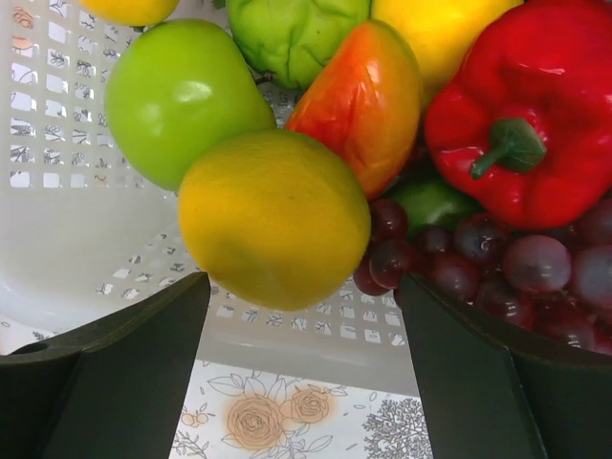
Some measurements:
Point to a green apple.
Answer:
column 182, row 97
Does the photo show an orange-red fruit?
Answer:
Yes.
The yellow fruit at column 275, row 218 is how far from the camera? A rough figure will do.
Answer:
It's about 5 inches away.
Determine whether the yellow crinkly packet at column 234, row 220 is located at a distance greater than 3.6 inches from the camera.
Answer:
I'd need a view that shows the yellow crinkly packet, and this one doesn't.
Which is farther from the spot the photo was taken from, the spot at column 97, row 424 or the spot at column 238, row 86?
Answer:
The spot at column 238, row 86, it's more distant.
